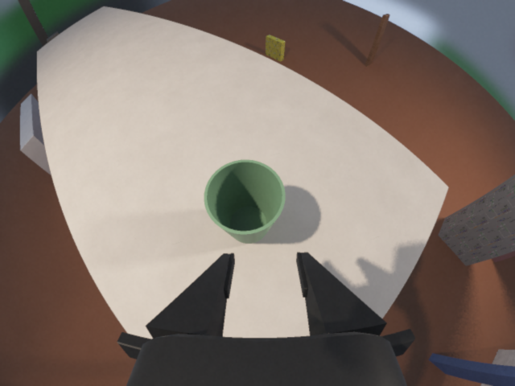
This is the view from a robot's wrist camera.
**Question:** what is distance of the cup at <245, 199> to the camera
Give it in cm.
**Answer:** 29.7

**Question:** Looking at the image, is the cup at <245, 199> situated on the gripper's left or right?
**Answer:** left

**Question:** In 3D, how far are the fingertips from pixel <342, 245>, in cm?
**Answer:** 20.5

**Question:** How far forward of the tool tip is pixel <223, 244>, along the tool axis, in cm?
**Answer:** 14.5

